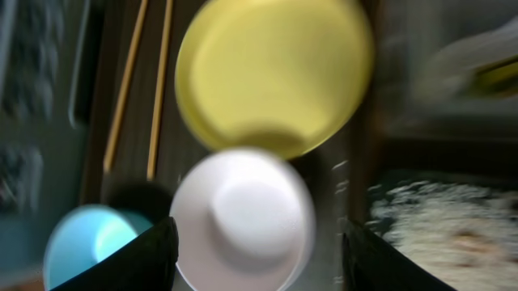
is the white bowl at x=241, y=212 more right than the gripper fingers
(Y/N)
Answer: N
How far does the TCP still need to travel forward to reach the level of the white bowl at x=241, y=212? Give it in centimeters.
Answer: 12.1 centimeters
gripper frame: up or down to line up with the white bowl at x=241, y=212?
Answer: down
